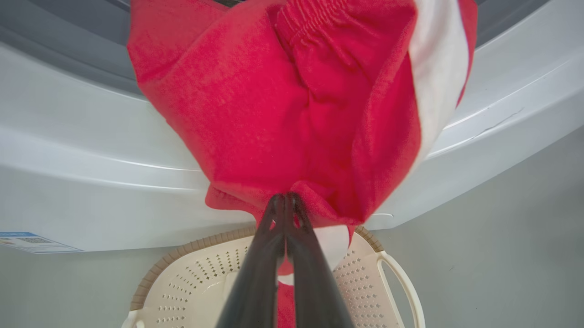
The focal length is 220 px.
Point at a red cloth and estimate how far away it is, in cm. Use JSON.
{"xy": [274, 78], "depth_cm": 11.5}
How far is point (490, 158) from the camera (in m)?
0.235
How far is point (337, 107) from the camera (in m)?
0.117
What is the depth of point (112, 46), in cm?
10.4
